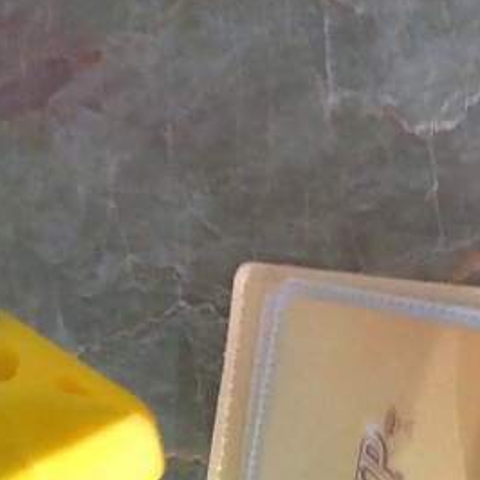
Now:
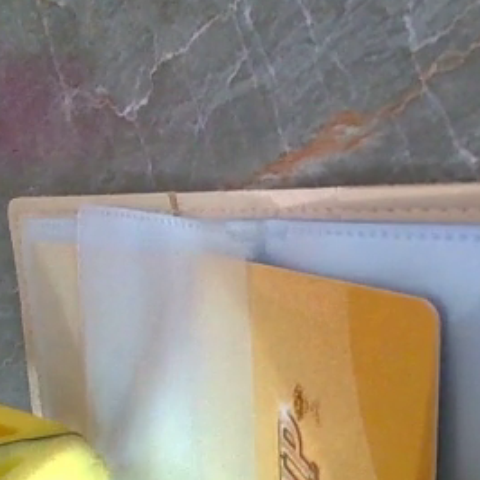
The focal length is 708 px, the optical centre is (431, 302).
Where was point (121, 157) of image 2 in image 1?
[395, 169]
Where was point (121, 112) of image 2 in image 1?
[411, 128]
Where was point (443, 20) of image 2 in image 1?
out of view
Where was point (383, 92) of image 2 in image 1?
out of view
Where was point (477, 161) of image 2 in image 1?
out of view
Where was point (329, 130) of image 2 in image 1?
out of view
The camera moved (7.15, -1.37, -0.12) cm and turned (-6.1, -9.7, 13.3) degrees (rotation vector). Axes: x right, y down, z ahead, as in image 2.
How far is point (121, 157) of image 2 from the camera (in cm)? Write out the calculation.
Same point in image 1: (395, 169)
Lens distortion: small
Corrected for the turn = (395, 169) rotated by (6.1, 9.7, -13.3) degrees = (475, 87)
Parallax in x = 475 − 121 = 354 px
Pixels from centre = 475 − 431 = 44 px
Depth = (focal length × move right − pixels from centre × move ahead) ÷ parallax = (708 × 7.15 − 44 × (-0.12)) ÷ 354 = (5062.2 − (-5.28)) ÷ 354 = 5067.48 ÷ 354 = 14.3 cm
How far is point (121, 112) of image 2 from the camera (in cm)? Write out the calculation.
Same point in image 1: (411, 128)
Lens distortion: small
Corrected for the turn = (411, 128) rotated by (6.1, 9.7, -13.3) degrees = (482, 41)
Parallax in x = 482 − 121 = 361 px
Pixels from centre = 482 − 431 = 51 px
Depth = (focal length × move right − pixels from centre × move ahead) ÷ parallax = (708 × 7.15 − 51 × (-0.12)) ÷ 361 = (5062.2 − (-6.12)) ÷ 361 = 5068.32 ÷ 361 = 14.0 cm
